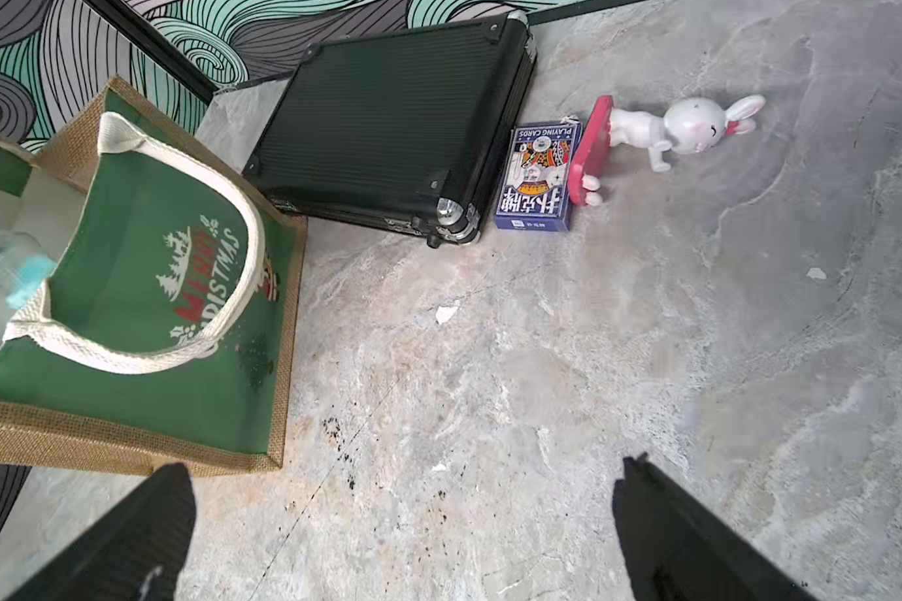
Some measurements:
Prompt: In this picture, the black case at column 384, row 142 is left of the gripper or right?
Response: Left

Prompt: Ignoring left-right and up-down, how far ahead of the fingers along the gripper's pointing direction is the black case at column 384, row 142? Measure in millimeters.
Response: 356mm

